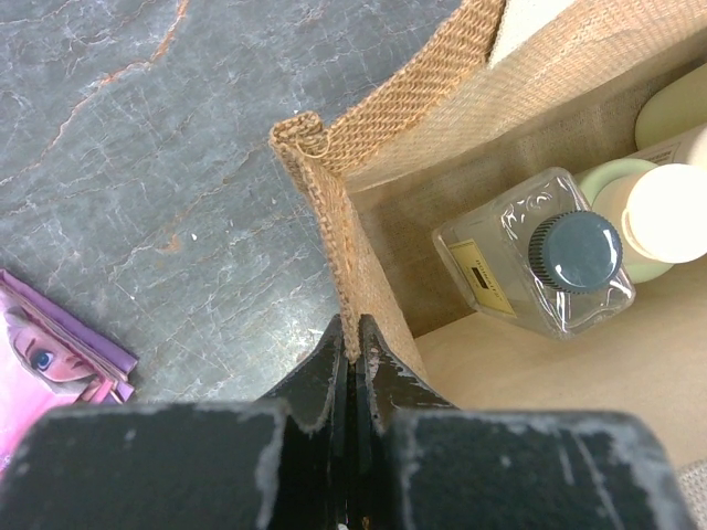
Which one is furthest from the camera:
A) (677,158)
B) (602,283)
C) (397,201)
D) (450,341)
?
(397,201)

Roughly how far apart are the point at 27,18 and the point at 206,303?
0.280 metres

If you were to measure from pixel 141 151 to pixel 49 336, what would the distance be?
0.526ft

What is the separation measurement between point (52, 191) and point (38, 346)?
0.429 feet

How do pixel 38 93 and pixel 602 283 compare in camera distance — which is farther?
pixel 38 93

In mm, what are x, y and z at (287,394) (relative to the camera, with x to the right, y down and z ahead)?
(-14, 25, 82)

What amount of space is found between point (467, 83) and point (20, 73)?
401 millimetres

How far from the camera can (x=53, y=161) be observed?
14.01 inches

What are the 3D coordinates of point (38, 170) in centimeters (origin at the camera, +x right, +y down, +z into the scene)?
(-26.9, -7.8, 35.6)

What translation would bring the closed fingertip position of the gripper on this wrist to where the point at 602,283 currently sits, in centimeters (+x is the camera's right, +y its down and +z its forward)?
(10.3, -1.1, 2.8)

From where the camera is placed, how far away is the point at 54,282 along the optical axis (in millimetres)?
357

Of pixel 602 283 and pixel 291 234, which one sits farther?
pixel 291 234

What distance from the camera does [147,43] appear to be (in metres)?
0.355

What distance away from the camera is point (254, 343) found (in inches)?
14.02

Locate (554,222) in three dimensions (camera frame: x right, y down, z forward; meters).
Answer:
(0.082, -0.018, 0.182)

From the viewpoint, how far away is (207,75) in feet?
1.165

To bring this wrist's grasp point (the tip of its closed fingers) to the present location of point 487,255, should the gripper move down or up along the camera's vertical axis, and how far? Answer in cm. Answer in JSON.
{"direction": "up", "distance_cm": 2.4}

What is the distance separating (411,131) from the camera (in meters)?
0.131

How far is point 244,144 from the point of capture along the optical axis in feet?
1.166

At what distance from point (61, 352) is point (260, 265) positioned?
0.157m

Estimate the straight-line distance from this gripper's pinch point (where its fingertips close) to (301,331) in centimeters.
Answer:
21.5

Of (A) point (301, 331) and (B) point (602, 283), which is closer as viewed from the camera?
(B) point (602, 283)

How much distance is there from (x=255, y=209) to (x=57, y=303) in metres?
0.184

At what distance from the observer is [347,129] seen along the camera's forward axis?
0.113 m

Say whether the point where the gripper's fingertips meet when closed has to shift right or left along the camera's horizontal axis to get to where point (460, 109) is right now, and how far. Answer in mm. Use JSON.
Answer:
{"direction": "right", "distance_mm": 36}

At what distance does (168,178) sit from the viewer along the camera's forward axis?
0.356 m

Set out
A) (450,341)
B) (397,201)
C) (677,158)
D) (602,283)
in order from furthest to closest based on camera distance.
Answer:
(397,201)
(450,341)
(677,158)
(602,283)
